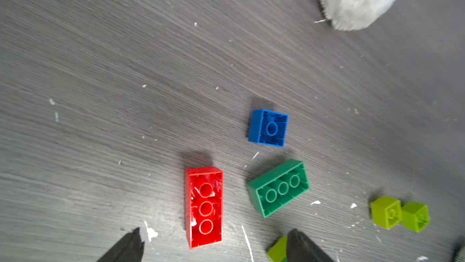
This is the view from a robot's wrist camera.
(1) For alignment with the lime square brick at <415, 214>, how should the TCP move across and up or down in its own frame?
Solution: The alignment correction needed for the lime square brick at <415, 214> in the end effector's frame is 32.3 cm to the right and 14.0 cm down.
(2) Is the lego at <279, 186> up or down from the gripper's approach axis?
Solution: In the tool frame, the vertical direction toward the lego at <279, 186> is down.
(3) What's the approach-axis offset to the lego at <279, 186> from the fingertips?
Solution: Depth-wise, along the approach, the lego at <279, 186> lies in front of the fingers by 9.5 cm.
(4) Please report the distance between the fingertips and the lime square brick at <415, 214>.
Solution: Measured at the fingertips, my distance to the lime square brick at <415, 214> is 38.0 cm.
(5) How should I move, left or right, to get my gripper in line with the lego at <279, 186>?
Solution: To line up with the lego at <279, 186>, the gripper must shift right.
